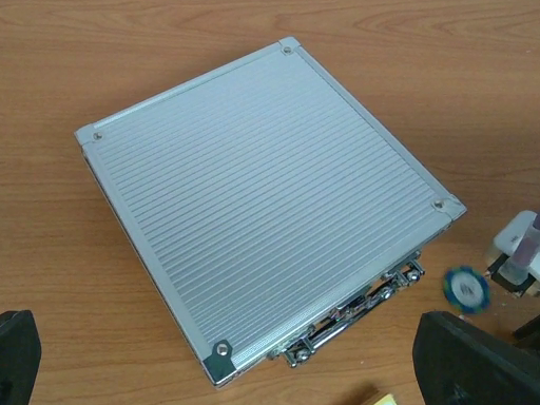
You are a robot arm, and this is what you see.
fingers to the silver case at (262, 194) forward along the gripper's axis = 7 inches
the poker chip distance (gripper tips) = 13 inches
lateral correction for the silver case = 1 inch right
